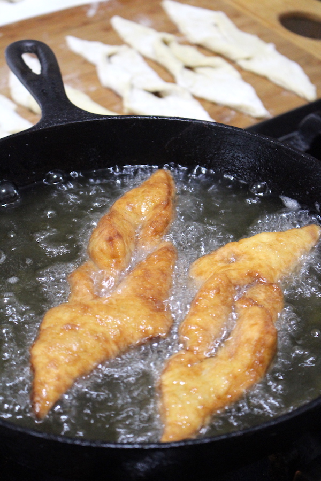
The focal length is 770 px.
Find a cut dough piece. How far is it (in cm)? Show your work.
Location: (198, 69)
Edge pixels: (111, 19), (268, 113)
Span in the image = √((268 − 111)² + (113 − 19)²) = 183 px
Physical span ≈ 14.6 cm
Depth = focal length × physical span / span in the image = 770 × 14.6 / 183 = 61.4 cm
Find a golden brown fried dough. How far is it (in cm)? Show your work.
Location: (116, 311)
Edge pixels: (39, 416), (172, 178)
Span in the image = √((172 − 39)² + (416 − 178)²) = 273 px
Physical span ≈ 12.9 cm
Depth = focal length × physical span / span in the image = 770 × 12.9 / 273 = 36.4 cm
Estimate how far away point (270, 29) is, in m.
0.67
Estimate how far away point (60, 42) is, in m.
0.63
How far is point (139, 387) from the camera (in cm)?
34.2
